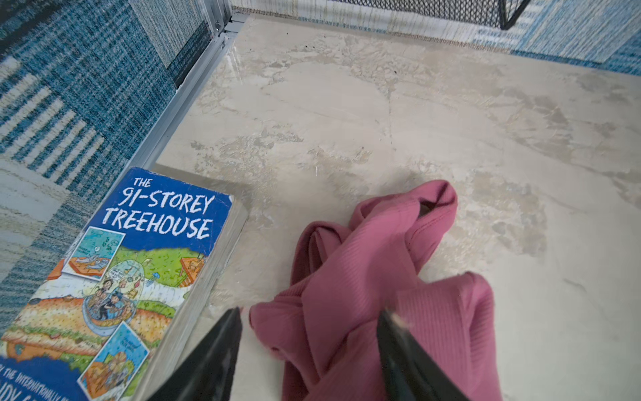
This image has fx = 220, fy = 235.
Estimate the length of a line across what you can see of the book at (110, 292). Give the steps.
True size ≈ 12.7 cm
Edge pixels: (65, 258), (183, 348)
Size in the image = √((183 − 65)² + (348 − 258)²) = 148 px
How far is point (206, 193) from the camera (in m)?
0.207
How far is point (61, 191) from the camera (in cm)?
25.0
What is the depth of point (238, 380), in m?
0.176
